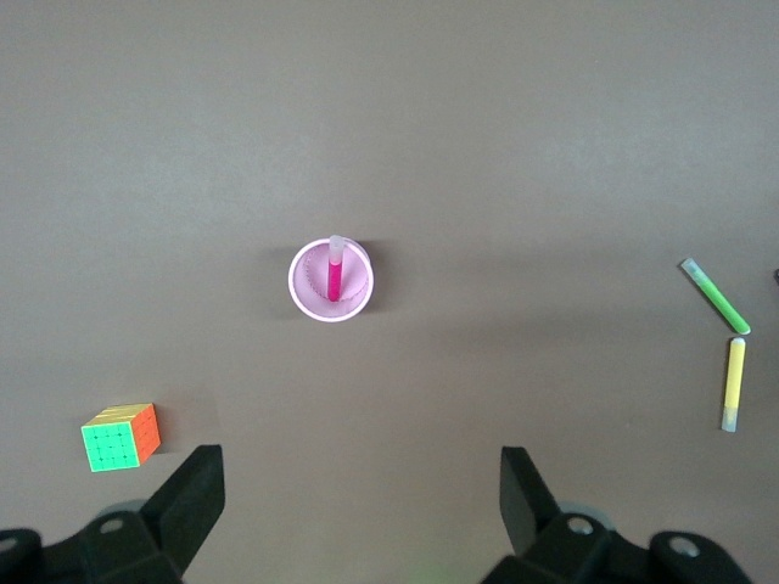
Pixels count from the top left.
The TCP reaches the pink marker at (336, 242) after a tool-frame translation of 4.9 cm to the left, 9.0 cm up and 33.4 cm forward.
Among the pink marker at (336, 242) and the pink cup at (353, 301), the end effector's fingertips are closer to the pink marker.
